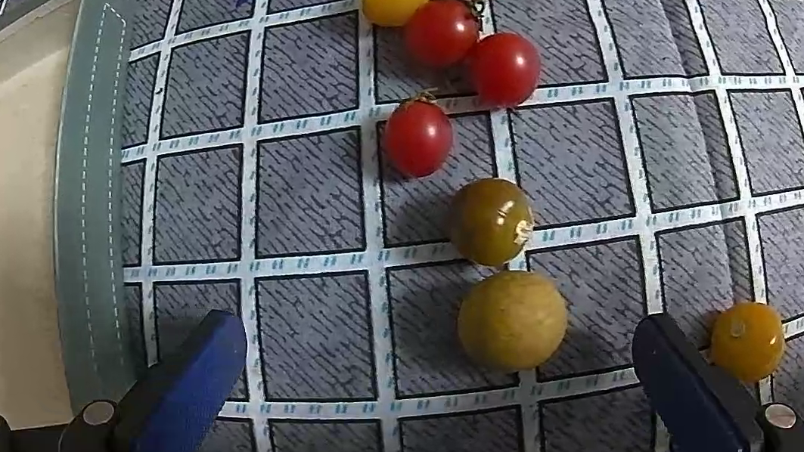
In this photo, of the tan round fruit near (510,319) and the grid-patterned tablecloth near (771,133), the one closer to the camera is the tan round fruit.
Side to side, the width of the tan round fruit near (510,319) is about 2.7 cm.
